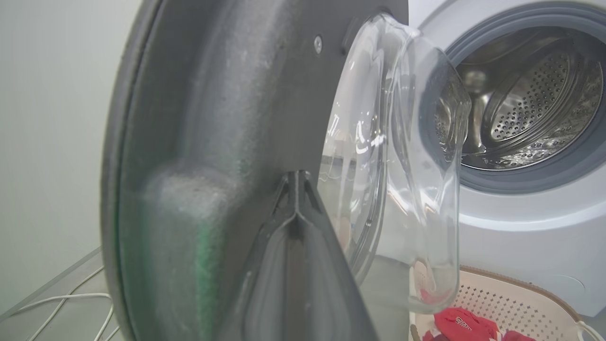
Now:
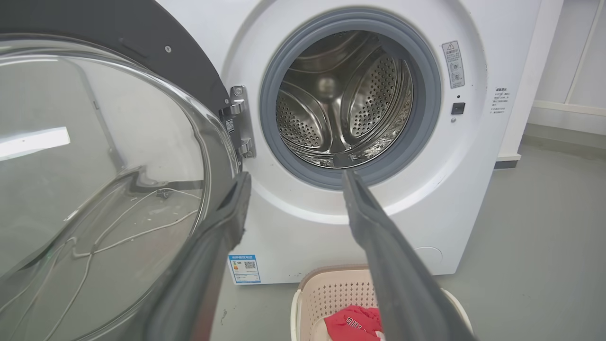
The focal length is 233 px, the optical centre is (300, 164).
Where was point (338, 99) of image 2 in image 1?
[485, 96]
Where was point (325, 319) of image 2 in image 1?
[435, 312]
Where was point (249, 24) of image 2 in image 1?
[434, 16]
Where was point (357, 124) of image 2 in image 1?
[500, 126]
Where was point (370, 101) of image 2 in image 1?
[524, 103]
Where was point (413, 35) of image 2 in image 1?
out of view
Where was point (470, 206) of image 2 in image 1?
out of view
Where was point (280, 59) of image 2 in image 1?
[456, 51]
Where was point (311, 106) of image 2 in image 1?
[450, 100]
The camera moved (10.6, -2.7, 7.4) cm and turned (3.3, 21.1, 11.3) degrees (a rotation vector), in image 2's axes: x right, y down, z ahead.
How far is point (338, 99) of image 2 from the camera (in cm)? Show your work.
Match in image 1: (485, 96)
Lens distortion: too large to triangulate
Estimated depth: about 80.5 cm
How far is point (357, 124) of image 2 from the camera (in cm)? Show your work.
Match in image 1: (500, 126)
Lens distortion: too large to triangulate
Estimated depth: about 83.9 cm
